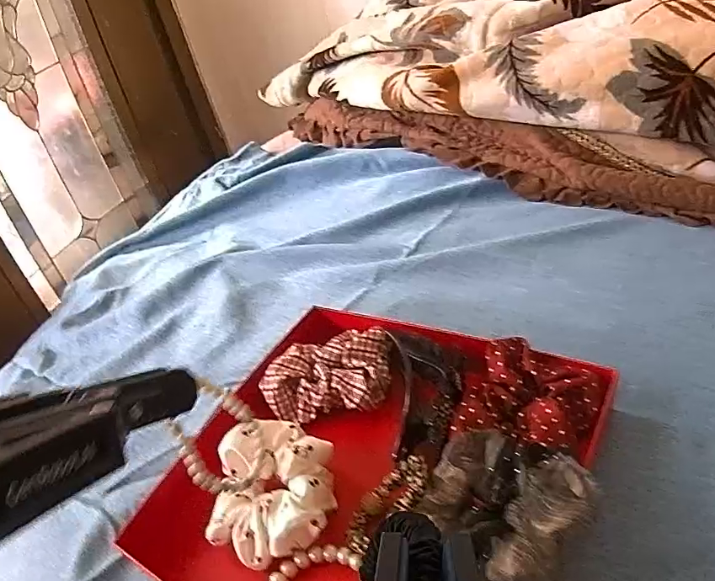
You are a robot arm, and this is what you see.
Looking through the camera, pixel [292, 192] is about 68.1 cm away.
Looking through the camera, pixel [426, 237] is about 52.4 cm away.
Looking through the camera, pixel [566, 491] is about 19.8 cm away.
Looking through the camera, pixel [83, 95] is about 96.1 cm away.
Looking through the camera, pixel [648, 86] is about 40.7 cm away.
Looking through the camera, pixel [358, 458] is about 31.4 cm away.
